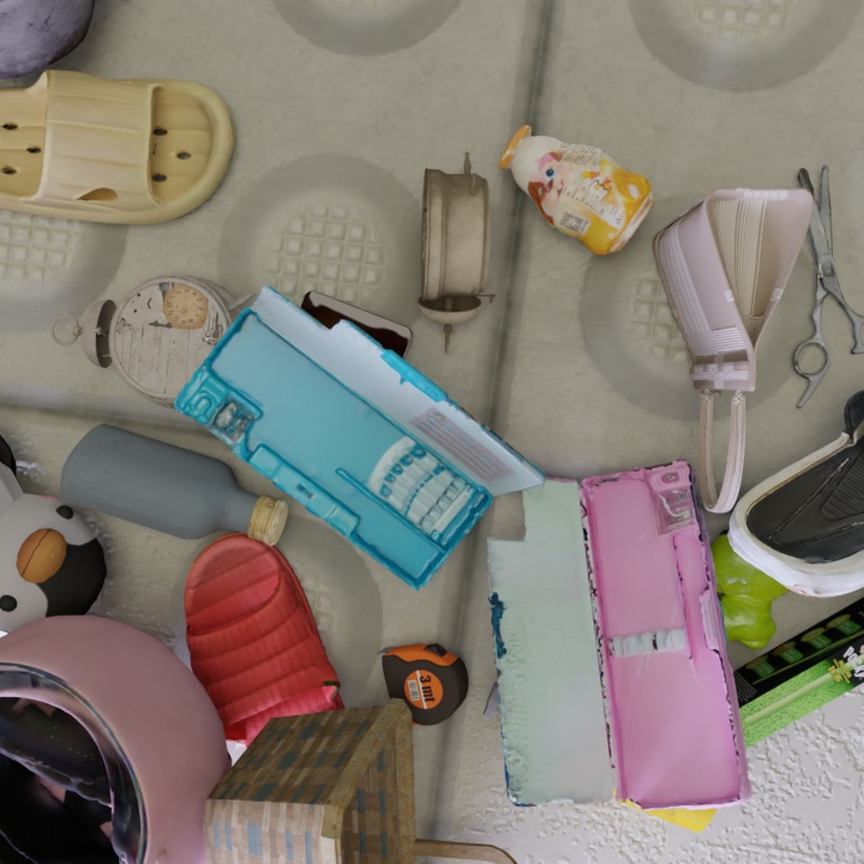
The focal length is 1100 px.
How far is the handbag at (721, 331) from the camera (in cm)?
72.0
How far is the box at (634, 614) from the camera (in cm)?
74.8
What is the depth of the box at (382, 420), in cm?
77.4
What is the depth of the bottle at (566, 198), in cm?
78.3
